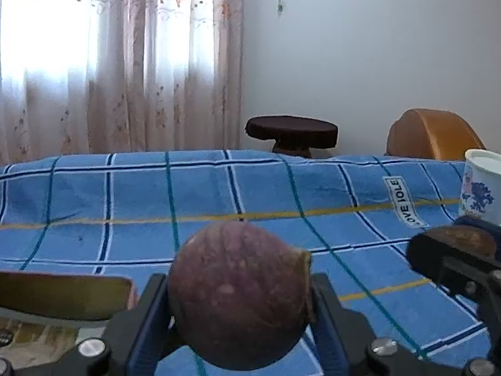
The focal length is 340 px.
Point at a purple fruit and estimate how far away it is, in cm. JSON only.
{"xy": [237, 286], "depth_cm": 9.2}
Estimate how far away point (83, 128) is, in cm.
123.9
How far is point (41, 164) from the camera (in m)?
0.406
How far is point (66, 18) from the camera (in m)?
1.038
